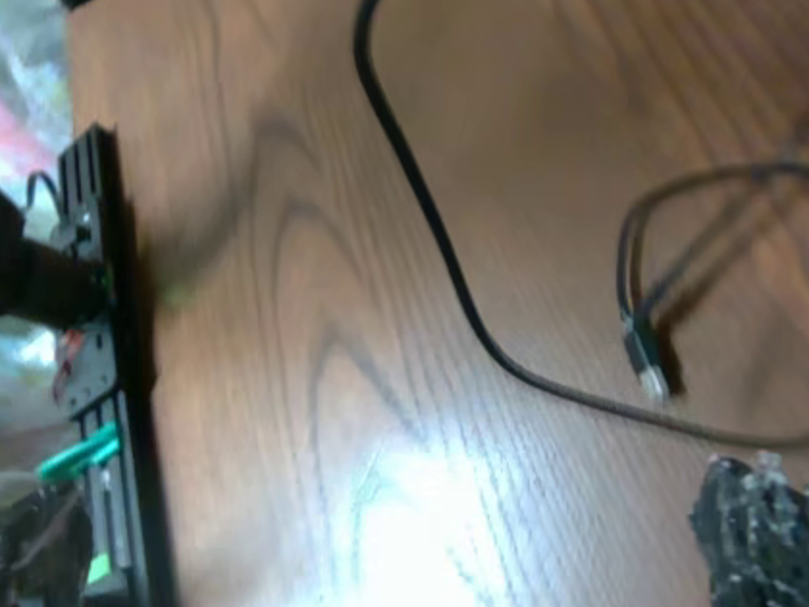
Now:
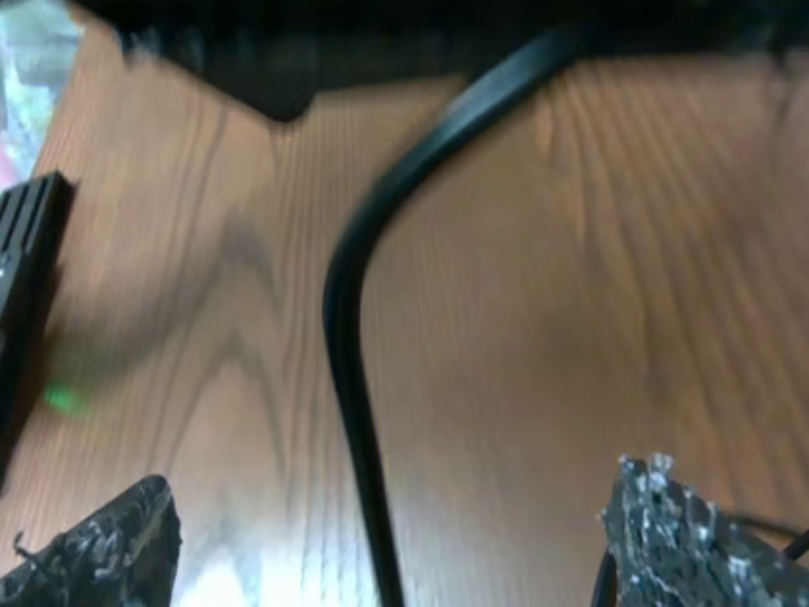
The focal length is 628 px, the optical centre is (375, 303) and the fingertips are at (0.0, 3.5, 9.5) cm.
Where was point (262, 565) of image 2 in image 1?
[368, 344]
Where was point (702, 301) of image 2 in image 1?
[661, 24]
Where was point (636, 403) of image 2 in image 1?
[621, 124]
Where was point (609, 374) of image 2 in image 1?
[596, 110]
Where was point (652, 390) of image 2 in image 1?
[632, 109]
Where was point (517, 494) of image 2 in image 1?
[543, 224]
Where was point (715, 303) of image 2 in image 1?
[673, 21]
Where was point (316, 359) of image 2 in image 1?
[360, 188]
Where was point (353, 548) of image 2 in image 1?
[431, 309]
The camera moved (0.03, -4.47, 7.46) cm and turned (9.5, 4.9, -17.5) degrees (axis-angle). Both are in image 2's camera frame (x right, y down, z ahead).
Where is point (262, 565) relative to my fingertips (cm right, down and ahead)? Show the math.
Match in image 1: (368, 344)
Lens distortion: small
Corrected for the turn = (368, 344) rotated by (-9.5, -4.9, 17.5) degrees = (285, 437)
Parallax in y = 437 - 565 = -128 px
Pixels from centre = 437 - 303 = 134 px
Depth = (focal length * move down - pixels from centre * move ahead) / parallax = (628 * (-4.47) - 134 * 7.46) / (-128) = (-2807.16 - 999.64) / (-128) = -3806.8 / (-128) = 29.7 cm
Right of the camera = (x - centre x) * depth / focal length = (262 - 375) * 29.7 / 628 = -5.3 cm
Down from the camera = (y - centre y) * depth / focal length = (565 - 303) * 29.7 / 628 = 12.4 cm
Offset = (right, down, depth) - fingertips = (-5.3, 12.4, 29.7) - (0.0, 3.5, 9.5) = (-5.3, 8.9, 20.2) cm
If I closed now, would that point be between the fingertips? no
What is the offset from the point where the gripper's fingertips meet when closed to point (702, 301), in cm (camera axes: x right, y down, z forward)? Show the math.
Match in image 1: (661, 24)
Lens distortion: small
Corrected for the turn = (661, 24) rotated by (-9.5, -4.9, 17.5) degrees = (637, 228)
Parallax in y = 228 - 301 = -73 px
Pixels from centre = 228 - 303 = -75 px
Depth = (focal length * move down - pixels from centre * move ahead) / parallax = (628 * (-4.47) - (-75) * 7.46) / (-73) = (-2807.16 - (-559.5)) / (-73) = -2247.66 / (-73) = 30.8 cm
Right of the camera ~ 16.2 cm
Down from the camera ~ -0.1 cm
Offset = (right, down, depth) - fingertips = (16.2, -0.1, 30.8) - (0.0, 3.5, 9.5) = (16.2, -3.6, 21.3) cm
If I closed now, would that point be between the fingertips? no
